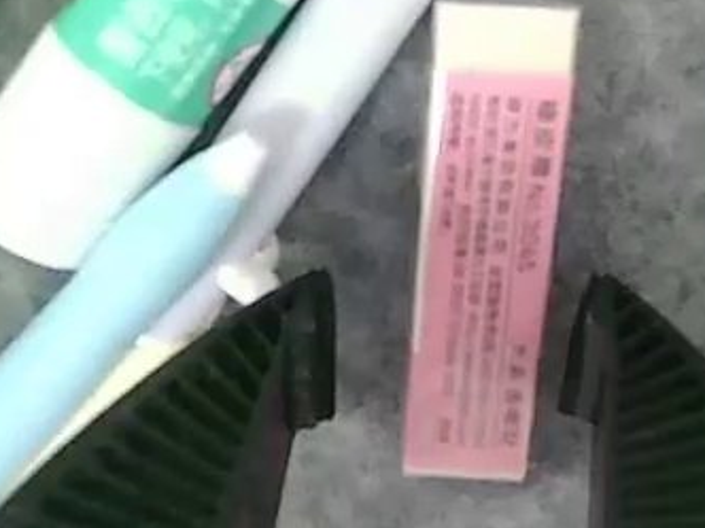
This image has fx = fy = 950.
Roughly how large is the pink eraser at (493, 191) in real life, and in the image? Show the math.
True size ≈ 6.1 cm
Endpoints: (472, 477), (508, 3)
Apparent size = √((508 - 472)² + (477 - 3)²) = 475 px
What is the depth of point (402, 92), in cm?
12.2
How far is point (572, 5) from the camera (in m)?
0.12
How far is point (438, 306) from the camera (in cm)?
11.8
